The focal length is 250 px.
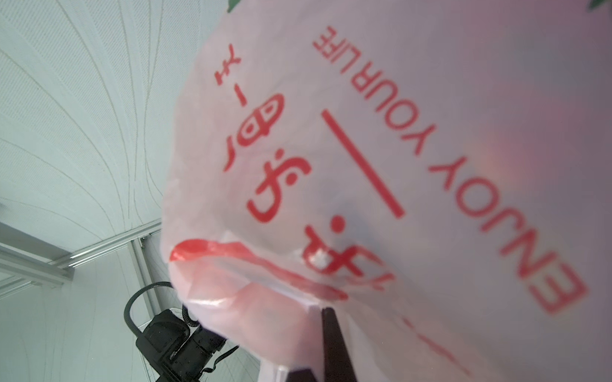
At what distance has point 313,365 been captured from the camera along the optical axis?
67 mm

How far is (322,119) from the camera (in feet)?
0.319

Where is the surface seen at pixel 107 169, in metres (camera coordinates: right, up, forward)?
(-0.432, 0.045, 0.562)

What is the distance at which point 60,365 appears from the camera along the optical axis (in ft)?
2.176

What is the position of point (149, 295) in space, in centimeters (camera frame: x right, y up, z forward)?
(-46.4, -29.1, 76.9)

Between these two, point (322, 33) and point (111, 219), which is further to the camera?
point (111, 219)

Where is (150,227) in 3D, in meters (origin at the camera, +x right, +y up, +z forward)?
(-0.498, -0.110, 0.828)

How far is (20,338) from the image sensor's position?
667 mm

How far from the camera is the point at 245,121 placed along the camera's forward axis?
0.115 meters

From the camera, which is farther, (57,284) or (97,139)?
(57,284)

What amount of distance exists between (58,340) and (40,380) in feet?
0.256

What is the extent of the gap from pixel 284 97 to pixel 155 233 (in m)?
0.905

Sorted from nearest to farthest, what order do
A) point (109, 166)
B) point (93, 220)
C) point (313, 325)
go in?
point (313, 325), point (109, 166), point (93, 220)

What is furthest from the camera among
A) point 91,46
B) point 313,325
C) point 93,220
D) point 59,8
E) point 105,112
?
point 93,220

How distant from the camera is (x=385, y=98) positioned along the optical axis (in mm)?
87

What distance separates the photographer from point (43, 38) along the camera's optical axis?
0.332 meters

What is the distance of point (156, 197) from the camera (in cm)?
74.5

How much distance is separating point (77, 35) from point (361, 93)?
0.450 meters

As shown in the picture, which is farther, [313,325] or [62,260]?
[62,260]

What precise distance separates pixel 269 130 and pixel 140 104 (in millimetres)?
490

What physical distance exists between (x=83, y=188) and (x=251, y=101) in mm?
652

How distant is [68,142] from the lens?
1.532 ft

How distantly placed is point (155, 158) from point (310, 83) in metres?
0.624
